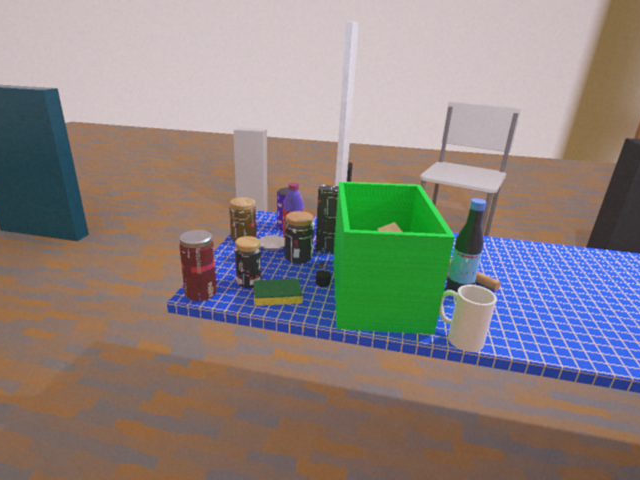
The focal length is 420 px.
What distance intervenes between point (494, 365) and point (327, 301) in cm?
35.9

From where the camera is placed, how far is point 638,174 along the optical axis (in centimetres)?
203.7

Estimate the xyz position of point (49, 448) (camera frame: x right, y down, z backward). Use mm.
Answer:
(-852, 658, -1276)

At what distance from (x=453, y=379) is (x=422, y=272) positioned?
1.038m

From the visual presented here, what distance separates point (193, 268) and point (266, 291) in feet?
0.548

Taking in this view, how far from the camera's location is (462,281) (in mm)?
973

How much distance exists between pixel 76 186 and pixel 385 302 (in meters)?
2.350

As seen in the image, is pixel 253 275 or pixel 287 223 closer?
pixel 253 275

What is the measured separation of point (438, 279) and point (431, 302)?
0.053m

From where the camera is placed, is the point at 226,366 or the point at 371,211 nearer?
the point at 371,211

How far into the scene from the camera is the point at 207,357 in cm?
168.8

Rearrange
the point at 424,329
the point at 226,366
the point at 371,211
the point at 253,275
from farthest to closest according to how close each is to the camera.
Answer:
the point at 226,366
the point at 371,211
the point at 253,275
the point at 424,329

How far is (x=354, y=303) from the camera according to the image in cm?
83.5

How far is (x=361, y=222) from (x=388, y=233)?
1.002 feet

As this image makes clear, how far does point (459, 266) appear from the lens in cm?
96.3

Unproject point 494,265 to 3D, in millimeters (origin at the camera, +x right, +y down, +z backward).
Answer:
(469, 69, -1149)

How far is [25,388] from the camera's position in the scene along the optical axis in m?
1.483

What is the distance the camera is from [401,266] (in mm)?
798

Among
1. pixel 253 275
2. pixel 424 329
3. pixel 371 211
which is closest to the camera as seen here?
pixel 424 329

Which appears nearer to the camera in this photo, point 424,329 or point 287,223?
point 424,329

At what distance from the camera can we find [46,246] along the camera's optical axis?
2472 mm

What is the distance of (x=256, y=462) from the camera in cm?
128.4

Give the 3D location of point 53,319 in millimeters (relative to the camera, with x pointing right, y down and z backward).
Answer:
(-1216, 364, -1849)
